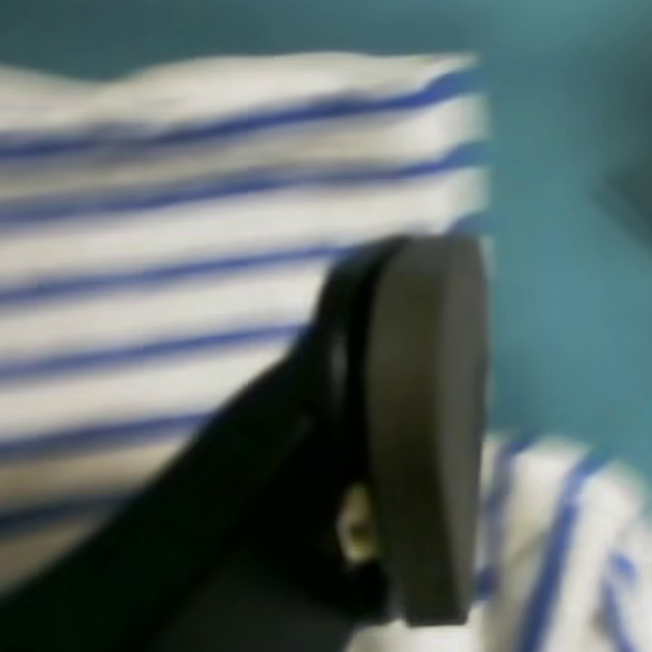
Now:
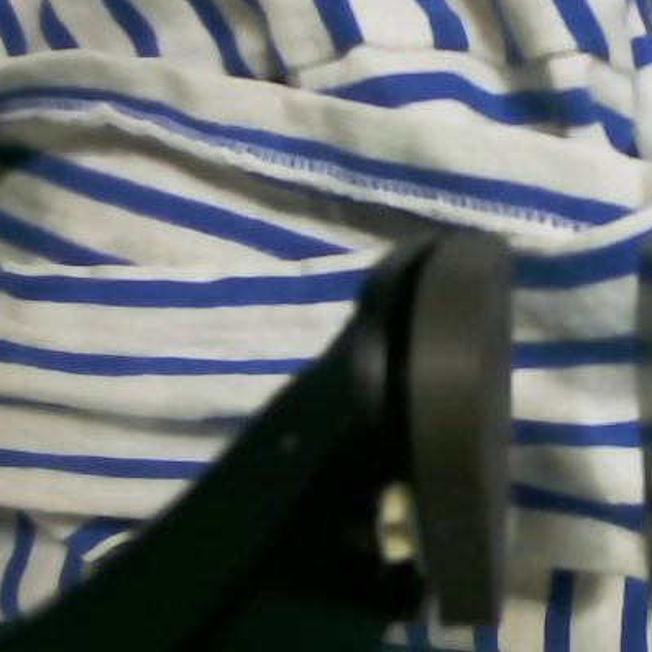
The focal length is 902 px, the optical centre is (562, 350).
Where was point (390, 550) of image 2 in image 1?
on the gripper
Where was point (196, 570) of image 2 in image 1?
on the gripper
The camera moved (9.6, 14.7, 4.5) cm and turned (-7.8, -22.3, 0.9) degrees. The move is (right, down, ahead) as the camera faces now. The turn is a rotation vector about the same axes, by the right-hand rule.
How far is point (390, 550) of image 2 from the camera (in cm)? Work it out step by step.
In image 1: it moves with the camera, so can't triangulate
Depth by eye ≈ 9.3 cm
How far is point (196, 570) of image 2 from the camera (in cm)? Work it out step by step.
In image 1: it moves with the camera, so can't triangulate
Depth by eye ≈ 6.6 cm
